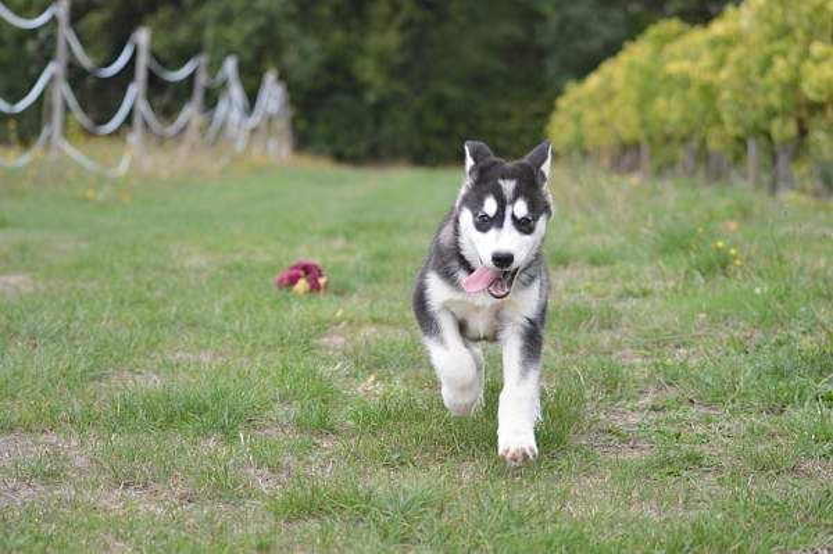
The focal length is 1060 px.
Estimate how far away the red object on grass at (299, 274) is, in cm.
709.0
